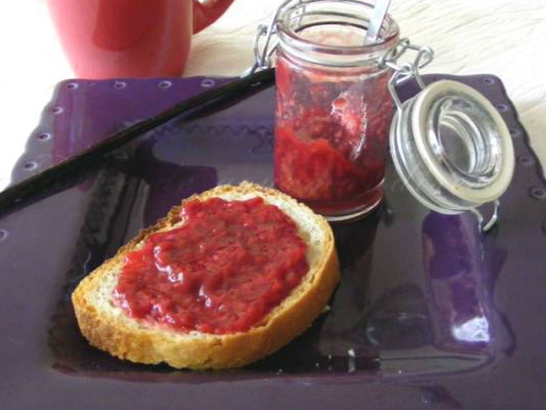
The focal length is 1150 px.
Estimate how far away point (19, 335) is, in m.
0.450
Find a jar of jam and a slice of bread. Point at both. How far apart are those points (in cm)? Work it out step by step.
Jar of jam: at (367, 119), depth ~ 51.2 cm
Slice of bread: at (202, 344), depth ~ 45.1 cm
Gap in the image plane ~ 11.6 cm
Depth gap = 51.2 - 45.1 = 6.1 cm
Total distance = sqrt(gap in the image plane**2 + depth gap**2) = sqrt(11.6**2 + 6.1**2) = 13.1 cm
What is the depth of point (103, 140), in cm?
54.8
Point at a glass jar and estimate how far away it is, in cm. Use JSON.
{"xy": [331, 106], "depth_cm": 51.0}
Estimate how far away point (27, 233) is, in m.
0.497
